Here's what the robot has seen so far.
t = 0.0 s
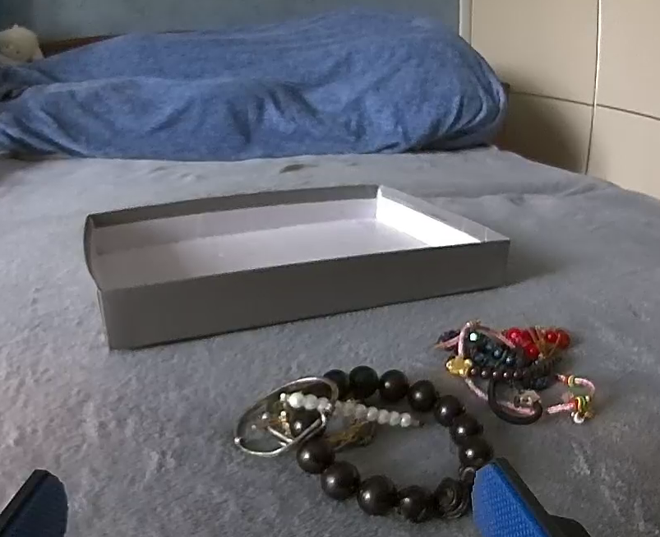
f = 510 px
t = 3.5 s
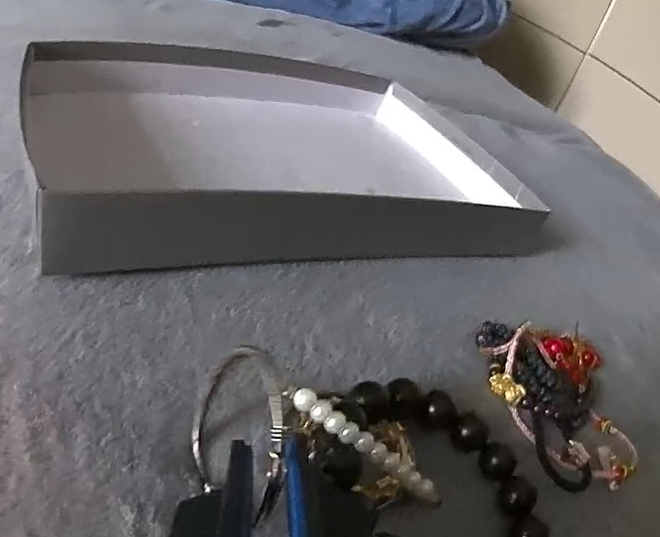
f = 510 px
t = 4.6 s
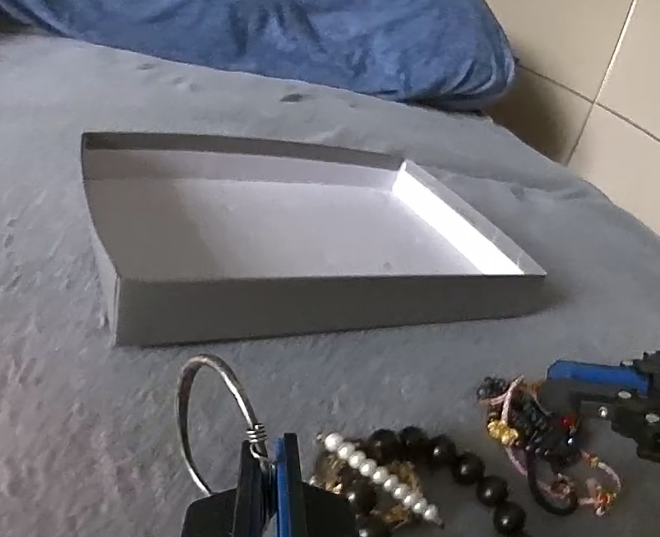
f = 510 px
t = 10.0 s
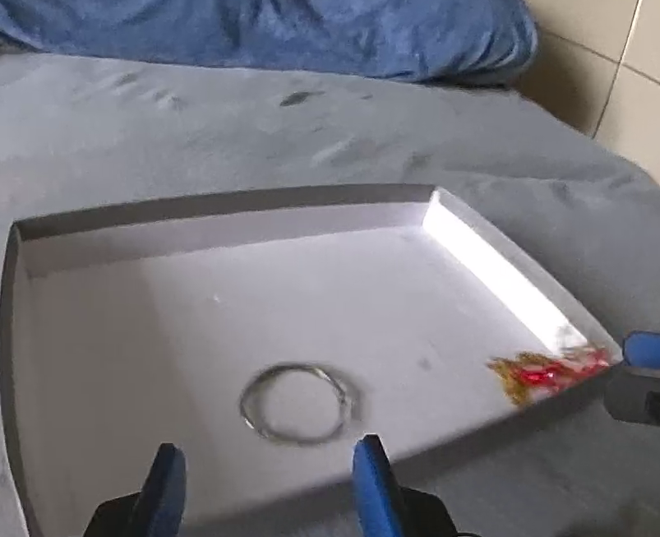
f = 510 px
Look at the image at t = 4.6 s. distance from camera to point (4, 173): 306 mm.
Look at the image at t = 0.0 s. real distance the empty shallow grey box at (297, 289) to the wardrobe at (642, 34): 1577 mm.
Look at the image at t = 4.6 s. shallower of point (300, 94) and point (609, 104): Point (300, 94).
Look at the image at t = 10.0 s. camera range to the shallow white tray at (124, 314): 241 mm.
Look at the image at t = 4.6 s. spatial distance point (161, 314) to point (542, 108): 1834 mm.
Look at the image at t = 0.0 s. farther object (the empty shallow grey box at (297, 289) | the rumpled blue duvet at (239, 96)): The rumpled blue duvet.
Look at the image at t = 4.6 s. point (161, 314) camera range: 203 mm.
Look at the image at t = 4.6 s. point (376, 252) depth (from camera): 362 mm.
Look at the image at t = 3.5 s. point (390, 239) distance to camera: 239 mm.
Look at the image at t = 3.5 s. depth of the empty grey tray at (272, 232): 199 mm.
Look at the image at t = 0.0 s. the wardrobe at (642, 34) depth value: 1239 mm.
